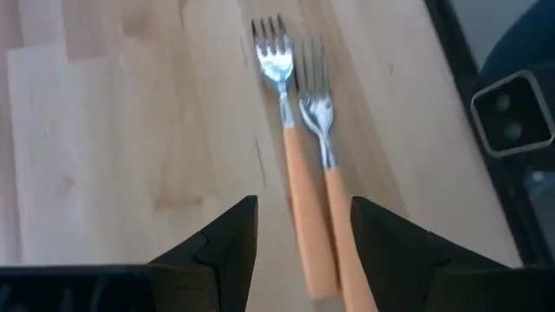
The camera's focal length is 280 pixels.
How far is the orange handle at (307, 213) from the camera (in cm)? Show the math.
Physical size ~ 1.9 cm
Edges: (294, 216), (322, 210)
Apparent size = sqrt((322 - 294)**2 + (216 - 210)**2) = 29 px
Distance from the camera = focal length * physical size / apparent size = 280 * 1.9 / 29 = 18.3 cm
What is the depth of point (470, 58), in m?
0.204
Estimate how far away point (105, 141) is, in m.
0.195
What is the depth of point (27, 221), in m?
0.186
